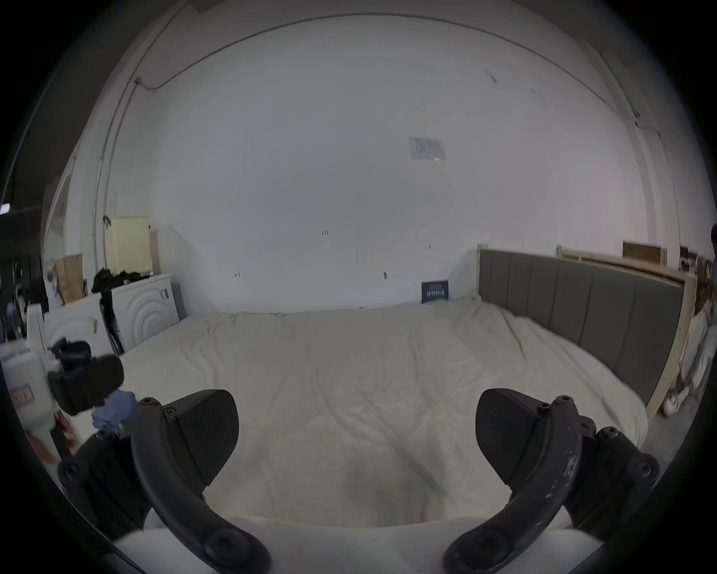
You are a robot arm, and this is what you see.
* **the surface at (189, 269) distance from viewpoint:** 129.1 centimeters
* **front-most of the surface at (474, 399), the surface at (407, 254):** the surface at (474, 399)
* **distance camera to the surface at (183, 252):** 126.6 centimeters
